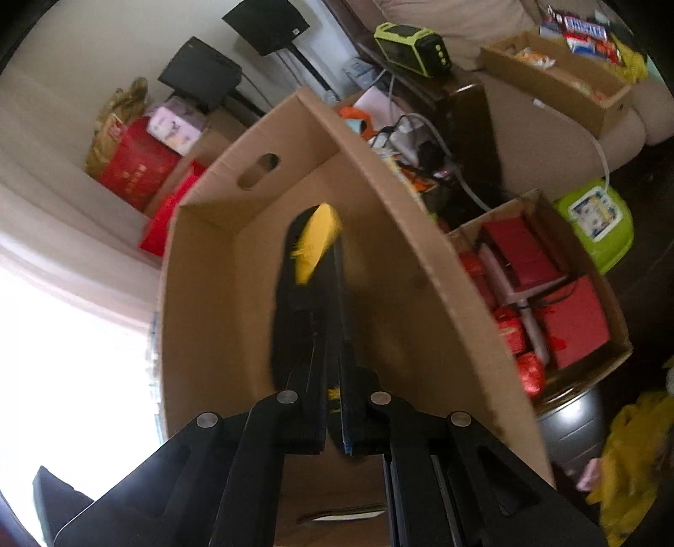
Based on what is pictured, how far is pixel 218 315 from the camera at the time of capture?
0.943 feet

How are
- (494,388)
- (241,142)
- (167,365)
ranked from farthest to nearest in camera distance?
(241,142) → (167,365) → (494,388)

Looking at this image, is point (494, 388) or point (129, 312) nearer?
point (494, 388)

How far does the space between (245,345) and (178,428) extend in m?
0.14

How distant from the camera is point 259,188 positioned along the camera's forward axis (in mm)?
344

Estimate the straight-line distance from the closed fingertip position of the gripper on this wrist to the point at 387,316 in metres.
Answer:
0.10

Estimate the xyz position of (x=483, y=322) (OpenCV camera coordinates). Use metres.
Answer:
(0.052, 0.015, 0.077)

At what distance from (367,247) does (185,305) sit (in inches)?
7.94

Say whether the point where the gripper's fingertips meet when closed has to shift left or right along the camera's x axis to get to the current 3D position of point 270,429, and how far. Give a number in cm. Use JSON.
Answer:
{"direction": "left", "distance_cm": 1.8}

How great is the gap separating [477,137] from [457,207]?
7.28 inches

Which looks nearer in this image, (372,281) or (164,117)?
(372,281)

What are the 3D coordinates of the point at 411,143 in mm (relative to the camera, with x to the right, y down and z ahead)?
(175, -294, 484)

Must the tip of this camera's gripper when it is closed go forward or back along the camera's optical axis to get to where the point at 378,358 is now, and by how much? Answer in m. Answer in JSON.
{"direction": "forward", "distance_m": 0.076}

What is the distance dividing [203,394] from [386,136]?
2.050 feet

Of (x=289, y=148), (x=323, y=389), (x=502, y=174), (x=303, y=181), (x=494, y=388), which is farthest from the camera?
(x=502, y=174)

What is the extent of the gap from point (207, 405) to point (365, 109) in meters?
0.72

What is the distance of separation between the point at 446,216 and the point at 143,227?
896 mm

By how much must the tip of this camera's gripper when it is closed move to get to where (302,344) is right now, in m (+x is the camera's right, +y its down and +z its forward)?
(-0.028, 0.024, 0.110)

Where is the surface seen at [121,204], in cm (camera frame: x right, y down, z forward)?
(-66.3, -24.1, 60.4)

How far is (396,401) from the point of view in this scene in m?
0.08

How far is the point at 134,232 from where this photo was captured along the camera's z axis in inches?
26.07

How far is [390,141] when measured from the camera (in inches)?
21.13

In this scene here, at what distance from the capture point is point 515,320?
1.293 ft

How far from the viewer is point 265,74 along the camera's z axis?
0.73 metres

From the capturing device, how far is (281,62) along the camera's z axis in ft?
2.29

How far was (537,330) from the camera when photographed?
0.36m
